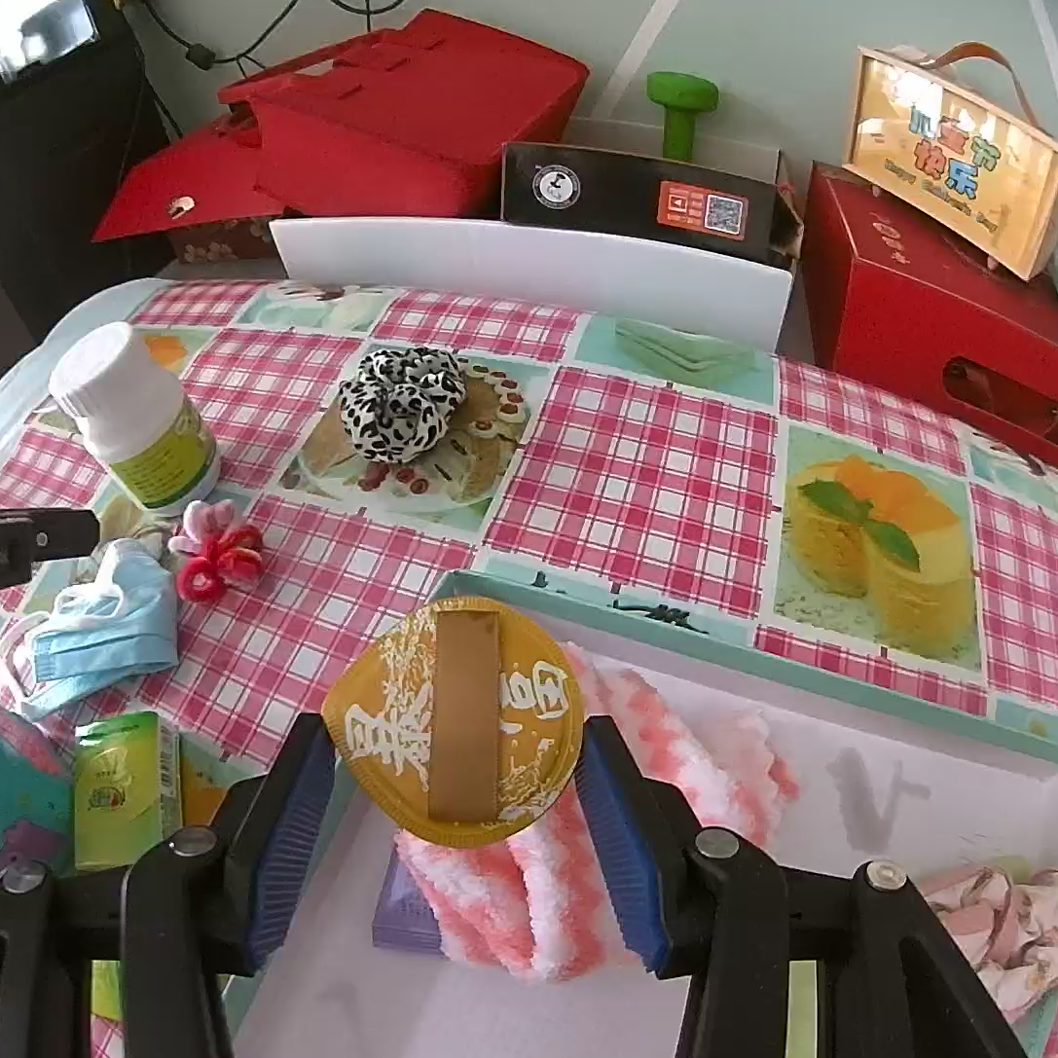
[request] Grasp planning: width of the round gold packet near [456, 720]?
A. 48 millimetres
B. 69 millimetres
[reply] A
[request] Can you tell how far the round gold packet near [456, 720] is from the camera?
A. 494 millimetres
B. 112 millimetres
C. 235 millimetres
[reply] B
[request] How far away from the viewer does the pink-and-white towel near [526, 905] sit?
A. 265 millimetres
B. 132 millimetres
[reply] B
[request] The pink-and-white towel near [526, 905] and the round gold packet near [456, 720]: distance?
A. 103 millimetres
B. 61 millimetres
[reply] B
